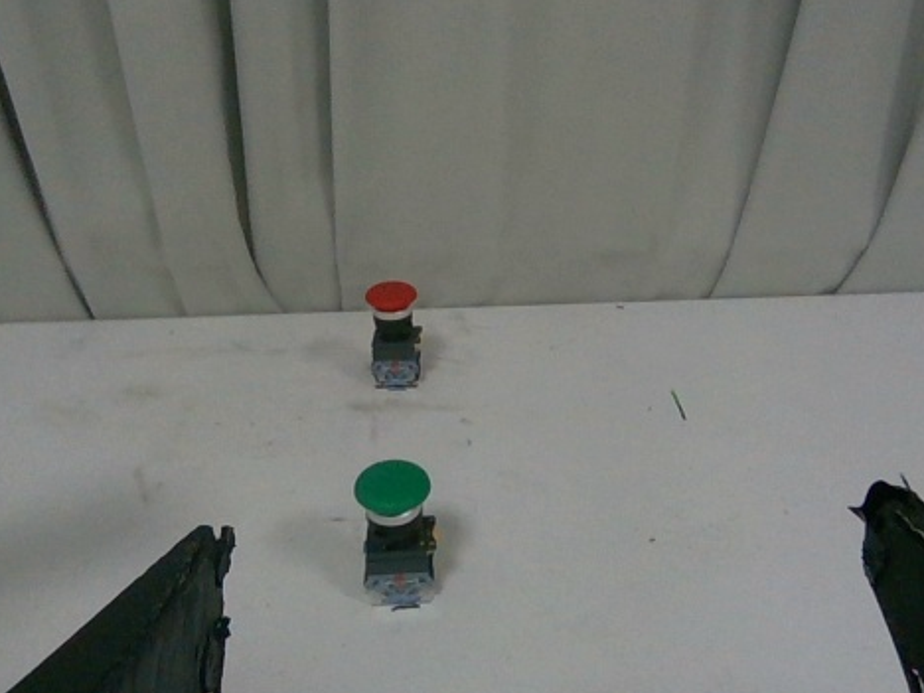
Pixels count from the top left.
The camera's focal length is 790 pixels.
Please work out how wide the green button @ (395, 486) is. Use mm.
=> 37 mm
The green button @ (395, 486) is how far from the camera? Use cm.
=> 39.3 cm
